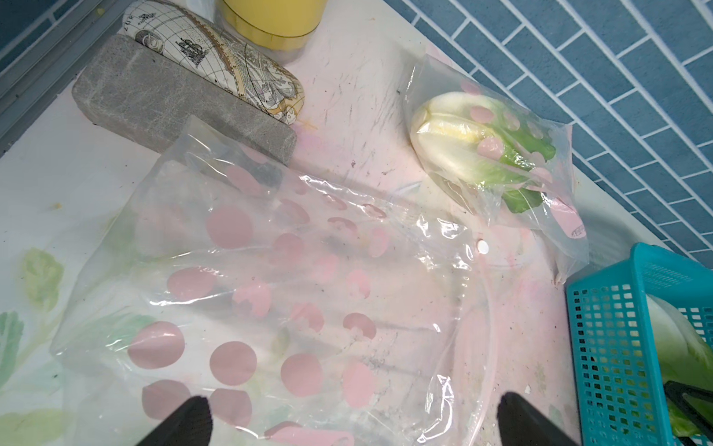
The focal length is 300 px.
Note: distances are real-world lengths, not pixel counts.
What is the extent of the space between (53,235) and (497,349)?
45.6 centimetres

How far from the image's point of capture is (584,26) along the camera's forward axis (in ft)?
1.285

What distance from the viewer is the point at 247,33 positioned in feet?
0.958

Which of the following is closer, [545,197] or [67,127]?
[67,127]

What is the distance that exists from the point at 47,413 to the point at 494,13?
597mm

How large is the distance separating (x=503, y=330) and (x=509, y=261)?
0.092 m

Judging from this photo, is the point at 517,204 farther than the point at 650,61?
No

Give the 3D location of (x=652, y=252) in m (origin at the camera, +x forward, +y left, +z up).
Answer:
(0.390, -0.387, -0.036)

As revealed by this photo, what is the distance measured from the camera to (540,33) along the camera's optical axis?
1.358ft

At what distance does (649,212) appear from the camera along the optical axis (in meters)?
0.611

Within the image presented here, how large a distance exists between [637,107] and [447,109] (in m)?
0.340

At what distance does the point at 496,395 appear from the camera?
35.7 cm

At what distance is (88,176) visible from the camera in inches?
9.24

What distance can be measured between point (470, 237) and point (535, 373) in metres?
0.191

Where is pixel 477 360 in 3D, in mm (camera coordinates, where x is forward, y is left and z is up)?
(356, -147, -156)

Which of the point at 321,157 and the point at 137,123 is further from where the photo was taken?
the point at 321,157

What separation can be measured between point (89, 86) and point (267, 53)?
6.53 inches

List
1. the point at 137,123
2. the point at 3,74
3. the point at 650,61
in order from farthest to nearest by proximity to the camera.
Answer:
1. the point at 650,61
2. the point at 3,74
3. the point at 137,123

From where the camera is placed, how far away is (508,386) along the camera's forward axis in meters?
0.368

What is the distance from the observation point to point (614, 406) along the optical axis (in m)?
0.359

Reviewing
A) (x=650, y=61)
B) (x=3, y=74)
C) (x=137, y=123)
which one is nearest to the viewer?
(x=137, y=123)

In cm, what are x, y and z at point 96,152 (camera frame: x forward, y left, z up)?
(24.1, 21.4, 5.5)

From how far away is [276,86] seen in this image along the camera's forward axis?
28.8 centimetres
